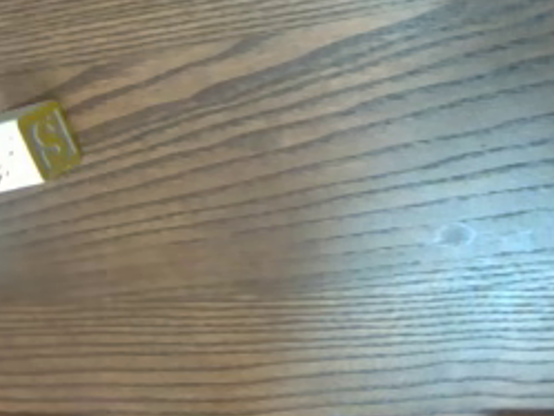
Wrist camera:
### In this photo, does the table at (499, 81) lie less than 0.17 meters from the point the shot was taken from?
no

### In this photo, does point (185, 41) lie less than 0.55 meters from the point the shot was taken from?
yes

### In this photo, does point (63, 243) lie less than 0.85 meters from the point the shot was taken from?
yes

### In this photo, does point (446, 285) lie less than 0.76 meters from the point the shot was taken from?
yes

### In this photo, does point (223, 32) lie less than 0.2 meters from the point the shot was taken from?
no

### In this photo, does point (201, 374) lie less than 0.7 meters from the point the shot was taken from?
yes

